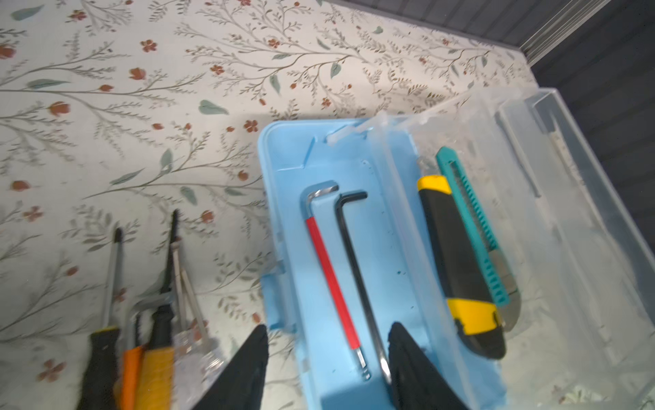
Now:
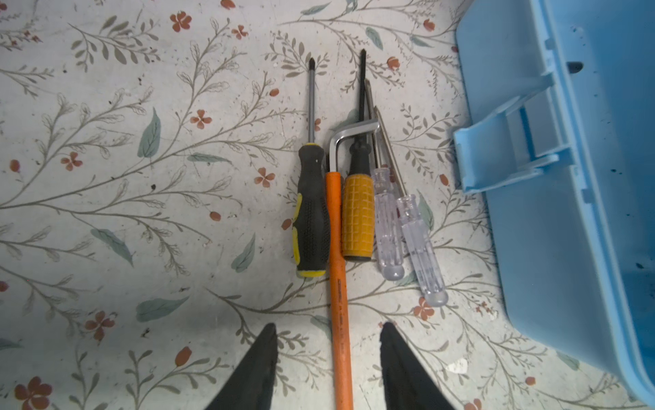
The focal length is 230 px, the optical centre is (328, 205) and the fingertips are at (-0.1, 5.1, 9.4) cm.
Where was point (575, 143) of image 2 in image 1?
[298, 321]
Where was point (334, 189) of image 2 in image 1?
[131, 368]
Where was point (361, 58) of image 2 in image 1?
[173, 218]
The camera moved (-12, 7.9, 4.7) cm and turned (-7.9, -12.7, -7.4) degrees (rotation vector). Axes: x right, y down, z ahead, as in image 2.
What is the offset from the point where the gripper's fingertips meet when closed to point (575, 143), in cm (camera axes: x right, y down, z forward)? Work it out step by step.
Same point in image 1: (298, 321)
Lens distortion: small
Corrected for the turn = (298, 321) rotated by (7.9, 12.7, 7.4) degrees = (338, 281)
Disparity in x = 338 - 575 = -237 px
Pixels from centre = 338 - 328 = 10 px
Depth = (focal length * move right - pixels from centre * move ahead) / disparity = (230 * (-12) - 10 * 4.7) / (-237) = (-2760 - 47) / (-237) = -2807 / (-237) = 11.8 cm
Right of the camera ~ 12.8 cm
Down from the camera ~ -3.0 cm
From the fingertips = (right, down, depth) - fingertips = (12.8, -3.0, 11.8) - (-0.1, 5.1, 9.4) = (12.9, -8.1, 2.4) cm
Would closing now pinch that exact spot? no
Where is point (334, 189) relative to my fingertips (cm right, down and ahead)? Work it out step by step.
Same point in image 1: (131, 368)
Lens distortion: small
Corrected for the turn = (131, 368) rotated by (7.9, 12.7, 7.4) degrees = (203, 288)
Disparity in x = 203 - 334 = -131 px
Pixels from centre = 203 - 328 = -125 px
Depth = (focal length * move right - pixels from centre * move ahead) / disparity = (230 * (-12) - (-125) * 4.7) / (-131) = (-2760 - (-587.5)) / (-131) = -2172.5 / (-131) = 16.6 cm
Right of the camera ~ 0.5 cm
Down from the camera ~ -1.0 cm
From the fingertips = (right, down, depth) - fingertips = (0.5, -1.0, 16.6) - (-0.1, 5.1, 9.4) = (0.6, -6.1, 7.2) cm
Would closing now pinch that exact spot? no
